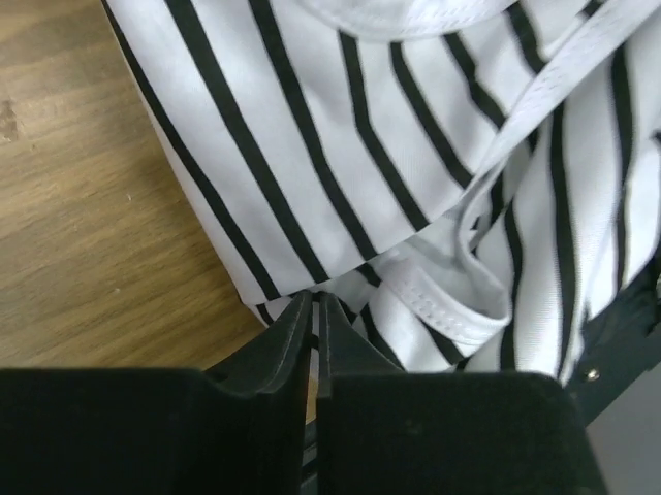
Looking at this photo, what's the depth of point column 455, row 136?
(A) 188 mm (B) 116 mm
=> B
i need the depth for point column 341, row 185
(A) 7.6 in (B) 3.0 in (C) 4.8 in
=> C
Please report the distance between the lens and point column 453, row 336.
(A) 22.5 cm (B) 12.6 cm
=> B
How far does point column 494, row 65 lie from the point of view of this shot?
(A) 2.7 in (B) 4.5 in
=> B
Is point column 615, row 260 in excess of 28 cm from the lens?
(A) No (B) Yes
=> A
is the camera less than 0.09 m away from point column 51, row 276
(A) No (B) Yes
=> A
